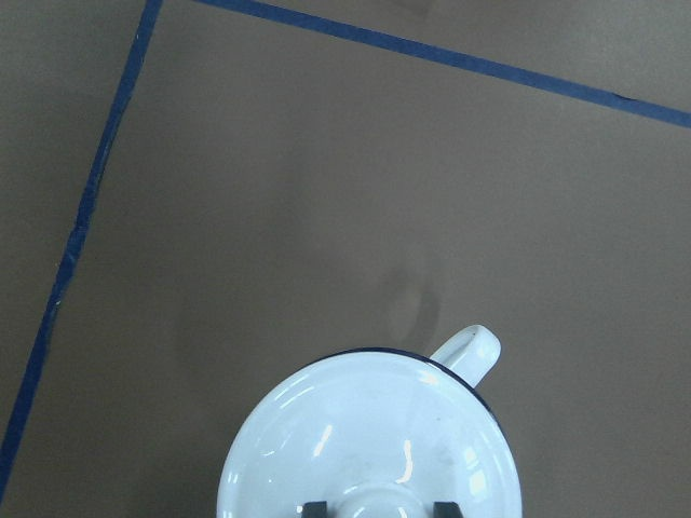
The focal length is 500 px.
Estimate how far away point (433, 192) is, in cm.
30.2
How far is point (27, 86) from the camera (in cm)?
31.0
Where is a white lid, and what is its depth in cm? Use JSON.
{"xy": [367, 442], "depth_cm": 17.5}
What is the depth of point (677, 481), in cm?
28.9
